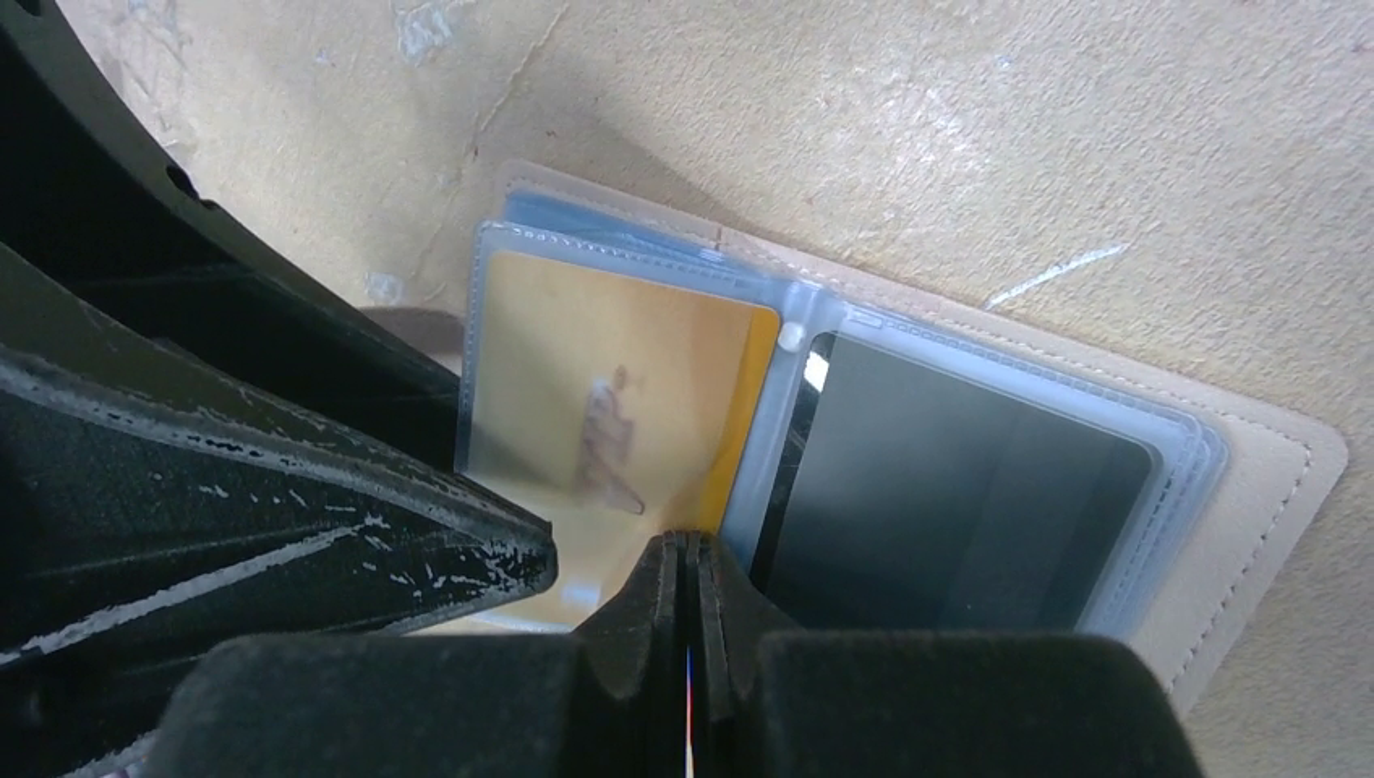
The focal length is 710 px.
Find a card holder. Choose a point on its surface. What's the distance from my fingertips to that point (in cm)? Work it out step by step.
Where the fingertips would meet: pixel (688, 570), depth ≈ 14.6 cm
Card holder: pixel (985, 477), depth ≈ 11.4 cm
Ahead = object depth - fingertip depth = 11.4 - 14.6 = -3.2 cm
Right of the fingertips ≈ 4.9 cm
Down from the fingertips ≈ -2.3 cm
Straight-line distance = √(ahead² + right² + down²) = √((-3.2)² + 4.9² + (-2.3)²) = 6.3 cm
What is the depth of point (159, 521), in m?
0.093
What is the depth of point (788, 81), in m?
0.127
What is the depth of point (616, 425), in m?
0.133
